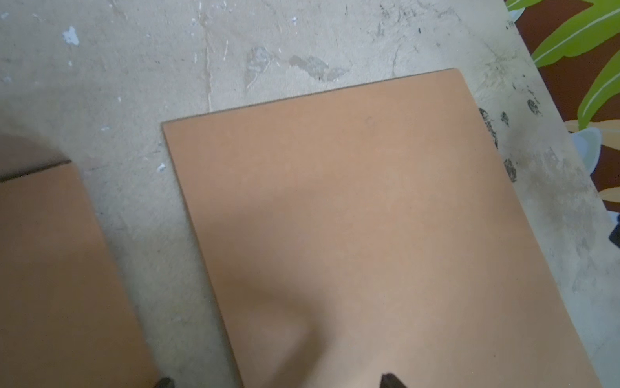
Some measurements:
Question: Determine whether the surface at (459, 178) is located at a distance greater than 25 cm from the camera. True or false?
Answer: false

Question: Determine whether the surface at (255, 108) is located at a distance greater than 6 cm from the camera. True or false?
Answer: true

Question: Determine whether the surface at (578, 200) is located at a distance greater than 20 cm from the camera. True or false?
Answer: true

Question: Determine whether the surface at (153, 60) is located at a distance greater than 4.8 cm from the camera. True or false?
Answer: true

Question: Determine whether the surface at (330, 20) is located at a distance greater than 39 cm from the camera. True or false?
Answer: false

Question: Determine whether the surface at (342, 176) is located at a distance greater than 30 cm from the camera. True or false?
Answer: false

